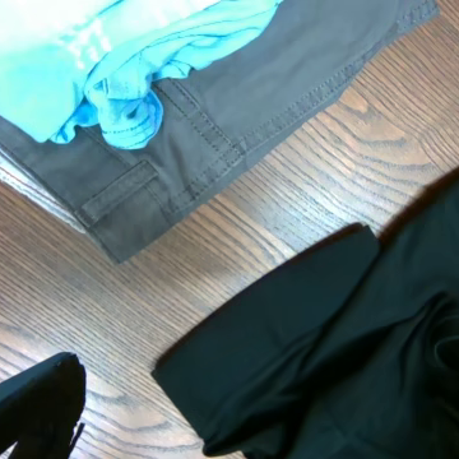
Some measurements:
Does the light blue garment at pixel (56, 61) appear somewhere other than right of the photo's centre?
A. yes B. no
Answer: A.
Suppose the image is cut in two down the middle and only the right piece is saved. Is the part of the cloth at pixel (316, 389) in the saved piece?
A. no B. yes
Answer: B.
